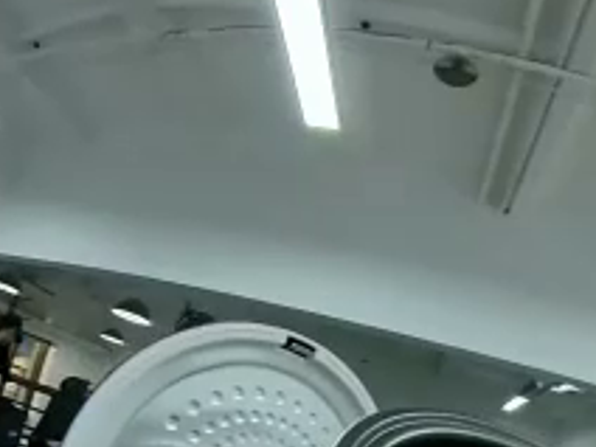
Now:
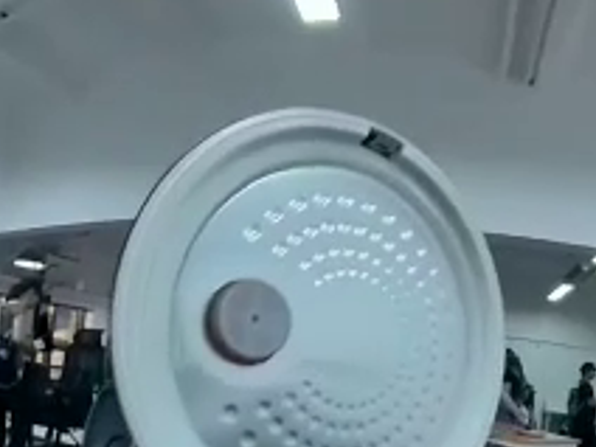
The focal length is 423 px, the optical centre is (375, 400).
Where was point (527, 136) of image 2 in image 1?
[497, 260]
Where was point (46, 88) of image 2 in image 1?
[61, 125]
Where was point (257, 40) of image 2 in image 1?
[261, 133]
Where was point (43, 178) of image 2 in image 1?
[38, 211]
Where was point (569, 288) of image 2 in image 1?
[523, 401]
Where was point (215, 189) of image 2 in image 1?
[147, 390]
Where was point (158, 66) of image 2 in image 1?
[170, 131]
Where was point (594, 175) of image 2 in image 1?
[555, 303]
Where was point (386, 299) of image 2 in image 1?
out of view
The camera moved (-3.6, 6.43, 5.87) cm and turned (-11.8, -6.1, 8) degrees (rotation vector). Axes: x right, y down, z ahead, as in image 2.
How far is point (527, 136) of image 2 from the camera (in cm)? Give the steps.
In image 1: (497, 260)
Lens distortion: too large to triangulate
Depth by eye ≈ 265.2 cm
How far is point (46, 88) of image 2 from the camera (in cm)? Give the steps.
In image 1: (61, 125)
Lens distortion: too large to triangulate
Depth by eye ≈ 314.9 cm
